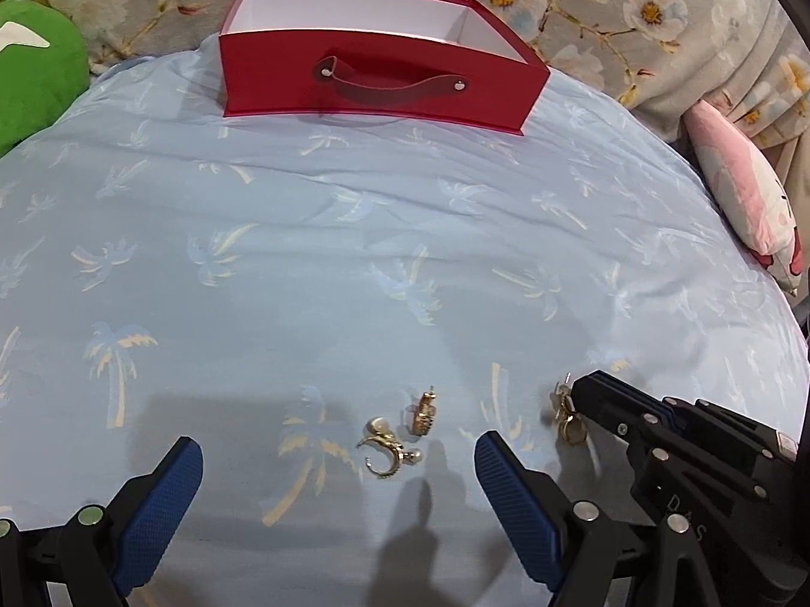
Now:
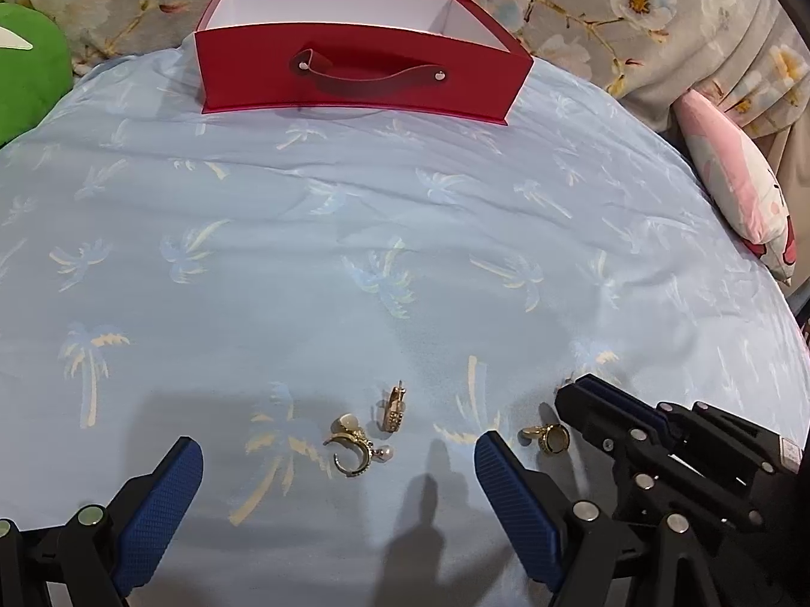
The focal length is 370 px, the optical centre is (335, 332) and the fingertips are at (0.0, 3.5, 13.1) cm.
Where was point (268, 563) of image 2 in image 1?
[299, 563]
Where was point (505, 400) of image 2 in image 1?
[526, 406]
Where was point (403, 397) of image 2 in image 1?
[433, 402]
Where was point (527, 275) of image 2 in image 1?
[546, 284]
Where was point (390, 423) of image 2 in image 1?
[419, 427]
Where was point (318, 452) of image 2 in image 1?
[350, 454]
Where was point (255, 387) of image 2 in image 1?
[286, 391]
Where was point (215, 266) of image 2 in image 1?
[243, 270]
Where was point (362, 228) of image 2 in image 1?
[388, 236]
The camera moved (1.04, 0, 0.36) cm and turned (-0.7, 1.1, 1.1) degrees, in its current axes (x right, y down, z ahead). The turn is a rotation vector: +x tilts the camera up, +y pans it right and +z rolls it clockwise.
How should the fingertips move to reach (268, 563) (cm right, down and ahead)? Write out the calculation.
In image 1: (299, 563)
Lens distortion: too large to triangulate
Estimated depth ≈ 11.2 cm
Right of the camera ≈ -2.4 cm
Down from the camera ≈ 8.2 cm
Offset = (right, down, depth) - fingertips = (-2.4, 8.2, 11.2) - (0.0, 3.5, 13.1) = (-2.4, 4.7, -1.9) cm
If I closed now, would that point be between the fingertips? no
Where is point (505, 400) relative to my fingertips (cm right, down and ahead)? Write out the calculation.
In image 1: (526, 406)
Lens distortion: too large to triangulate
Estimated depth ≈ 15.5 cm
Right of the camera ≈ 7.8 cm
Down from the camera ≈ 3.1 cm
Offset = (right, down, depth) - fingertips = (7.8, 3.1, 15.5) - (0.0, 3.5, 13.1) = (7.8, -0.4, 2.4) cm
If I closed now, would that point be between the fingertips? no
